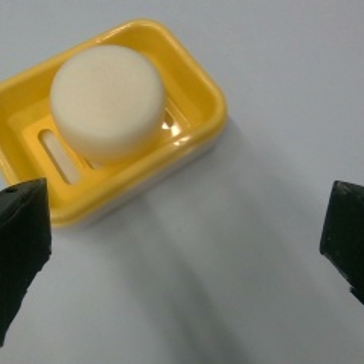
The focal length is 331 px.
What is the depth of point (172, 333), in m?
0.181
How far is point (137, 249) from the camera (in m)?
0.196
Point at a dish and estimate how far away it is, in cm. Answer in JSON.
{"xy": [185, 82], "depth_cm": 20.9}
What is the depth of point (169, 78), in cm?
21.8
